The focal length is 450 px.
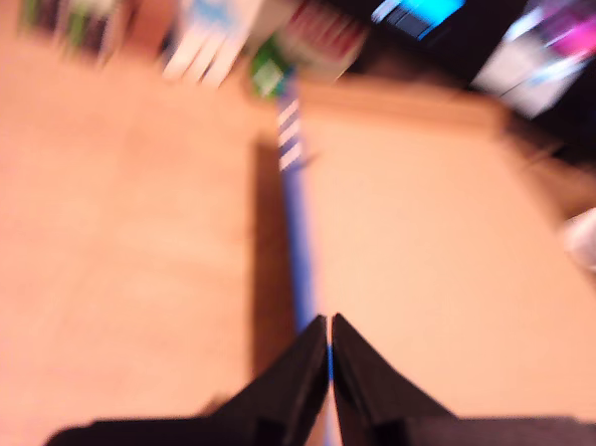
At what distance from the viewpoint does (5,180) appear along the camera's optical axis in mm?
253

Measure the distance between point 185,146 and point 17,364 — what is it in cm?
19.0

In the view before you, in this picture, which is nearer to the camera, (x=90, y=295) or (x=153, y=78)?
(x=90, y=295)

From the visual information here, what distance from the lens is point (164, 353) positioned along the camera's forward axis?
0.755 ft

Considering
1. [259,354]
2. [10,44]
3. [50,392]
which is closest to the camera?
[50,392]

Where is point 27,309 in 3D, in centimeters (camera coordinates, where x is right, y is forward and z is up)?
(-12.4, 21.5, -4.0)

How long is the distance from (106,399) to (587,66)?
48.4 cm

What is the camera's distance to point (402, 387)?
8.8cm

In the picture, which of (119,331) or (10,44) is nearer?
(119,331)

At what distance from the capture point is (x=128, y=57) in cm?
38.2

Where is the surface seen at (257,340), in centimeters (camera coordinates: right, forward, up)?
(-2.3, 25.9, -6.7)

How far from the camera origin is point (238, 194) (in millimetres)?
334

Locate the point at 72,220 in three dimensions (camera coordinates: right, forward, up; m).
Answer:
(-0.123, 0.257, 0.001)

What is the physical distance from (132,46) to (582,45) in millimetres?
406

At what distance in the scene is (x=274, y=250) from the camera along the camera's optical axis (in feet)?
1.027

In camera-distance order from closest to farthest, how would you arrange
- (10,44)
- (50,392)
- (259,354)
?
(50,392), (259,354), (10,44)

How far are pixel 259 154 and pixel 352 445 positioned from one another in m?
0.305

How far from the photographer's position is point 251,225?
31.8 centimetres

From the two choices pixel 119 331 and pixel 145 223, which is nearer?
pixel 119 331

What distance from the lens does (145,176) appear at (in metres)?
0.303

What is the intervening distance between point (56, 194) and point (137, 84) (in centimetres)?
13.7

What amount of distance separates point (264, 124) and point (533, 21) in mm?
262

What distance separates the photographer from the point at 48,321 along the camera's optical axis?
0.706 feet
